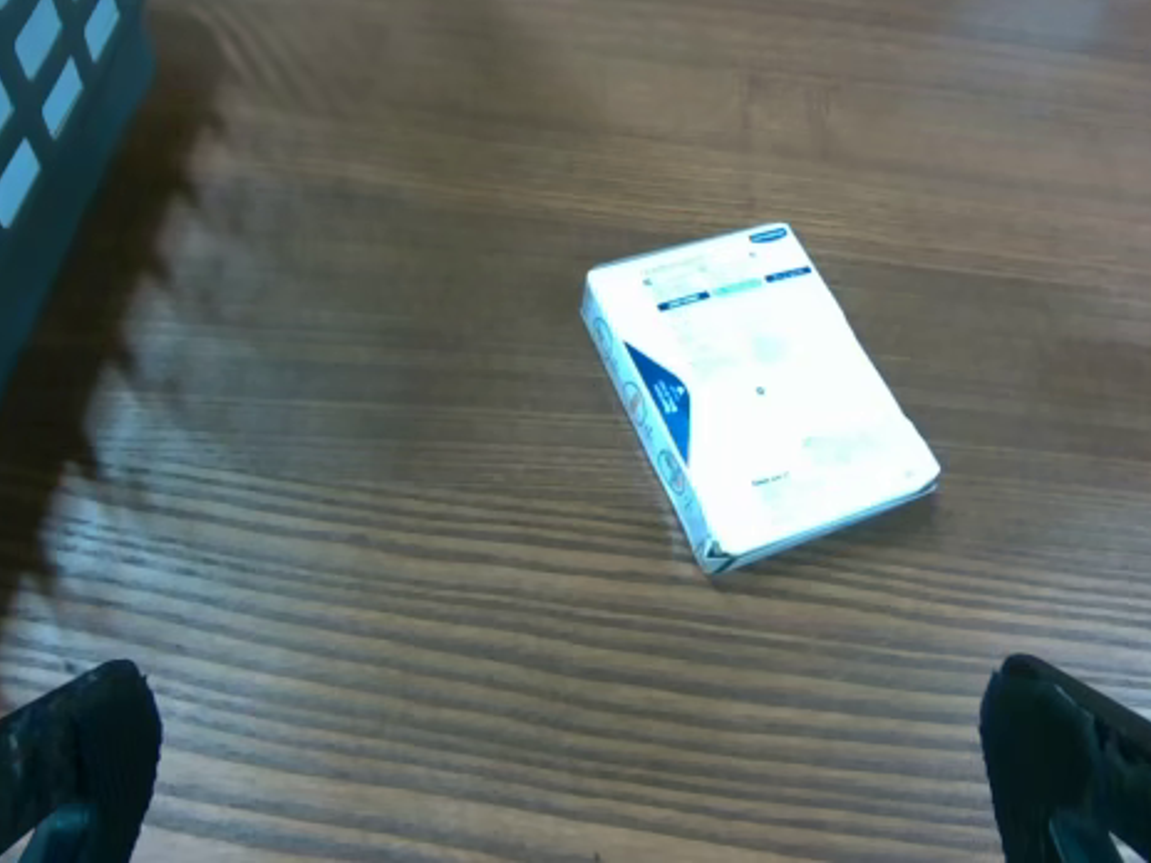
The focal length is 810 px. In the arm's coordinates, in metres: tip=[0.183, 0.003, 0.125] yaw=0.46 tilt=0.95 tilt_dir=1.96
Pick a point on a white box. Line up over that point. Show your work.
White box: pixel (785, 445)
Where the gripper would land: (517, 785)
Offset right in the image ≈ 0.078 m
Offset up in the image ≈ 0.096 m
Image right, in the arm's axes = (cos(yaw), sin(yaw)) = (cos(0.46), sin(0.46)) = (0.896, 0.444)
Image up, in the arm's axes = (-sin(yaw), cos(yaw)) = (-0.444, 0.896)
Move = offset right × image right + offset up × image up = 0.078 × (0.896, 0.444) + 0.096 × (-0.444, 0.896) = (0.027, 0.121) m
Target = tip + move = (0.183, 0.003) + (0.027, 0.121) = (0.210, 0.124) m
Distance to move = √(0.027² + 0.121²) = 0.124 m
Lined up before moving (within 0.02 m)? 0.124 ≥ 0.02, so no
